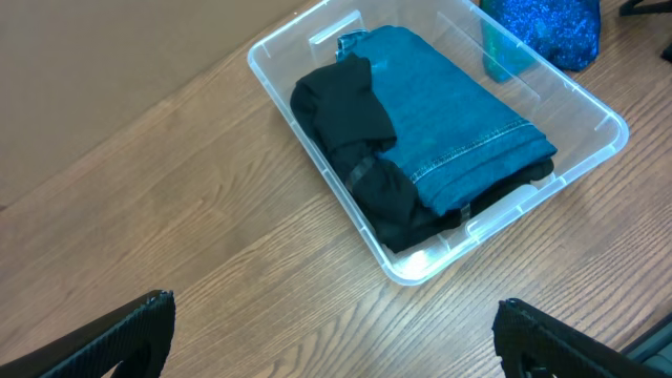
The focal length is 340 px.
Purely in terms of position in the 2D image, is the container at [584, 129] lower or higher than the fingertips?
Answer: higher
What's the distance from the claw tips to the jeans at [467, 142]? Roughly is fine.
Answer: 0.34 m
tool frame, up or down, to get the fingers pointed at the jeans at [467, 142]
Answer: down
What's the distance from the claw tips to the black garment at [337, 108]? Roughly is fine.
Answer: 0.35 m
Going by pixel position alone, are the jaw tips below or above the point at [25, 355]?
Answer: above
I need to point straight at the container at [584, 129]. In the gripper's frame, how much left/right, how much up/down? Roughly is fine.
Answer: right: 0.27 m, then down: 0.03 m
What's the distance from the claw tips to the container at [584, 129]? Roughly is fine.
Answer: 0.39 m
